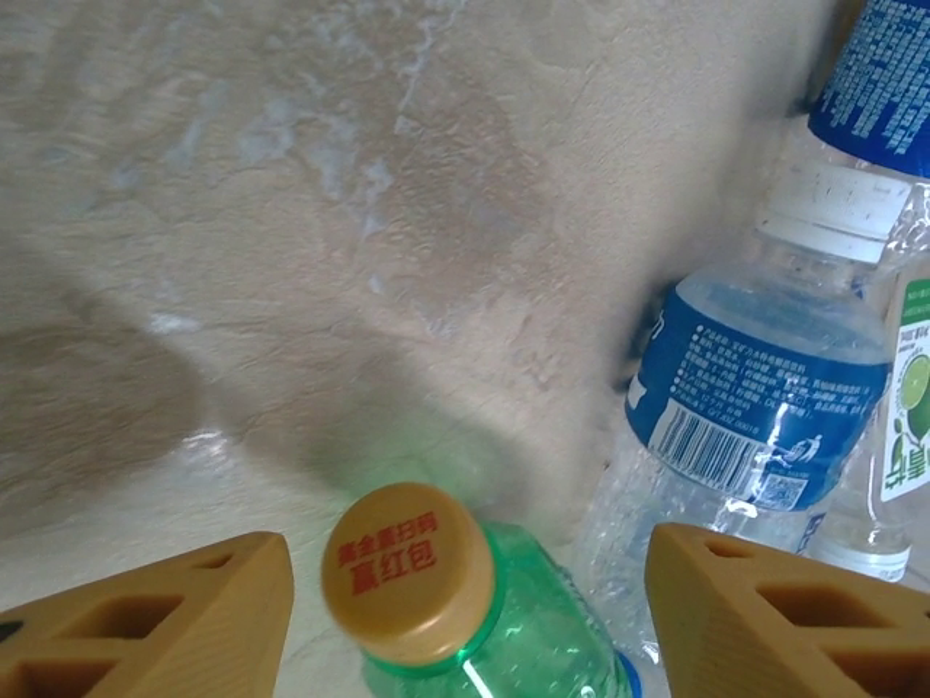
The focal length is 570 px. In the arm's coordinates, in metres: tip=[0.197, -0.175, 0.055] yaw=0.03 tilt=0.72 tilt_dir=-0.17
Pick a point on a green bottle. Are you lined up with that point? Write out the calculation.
Green bottle: at (502, 646)
Going straight down, the gripper lands at: (425, 513)
Gap right in the picture ≈ 0.011 m
Gap up in the picture ≈ -0.042 m
Picture right, in the arm's axes = (cos(yaw), sin(yaw)) = (cos(0.03), sin(0.03)) = (1.000, 0.030)
Picture up, in the arm's axes = (-sin(yaw), cos(yaw)) = (-0.030, 1.000)
Move = gap right × picture right + gap up × picture up = 0.011 × (1.000, 0.030) + (-0.042) × (-0.030, 1.000) = (0.012, -0.042) m
Target = tip + move = (0.197, -0.175) + (0.012, -0.042) = (0.209, -0.217) m
Distance to move = √(0.012² + (-0.042)²) = 0.044 m
Lined up (within 0.02 m)? 0.044 ≥ 0.02, so no
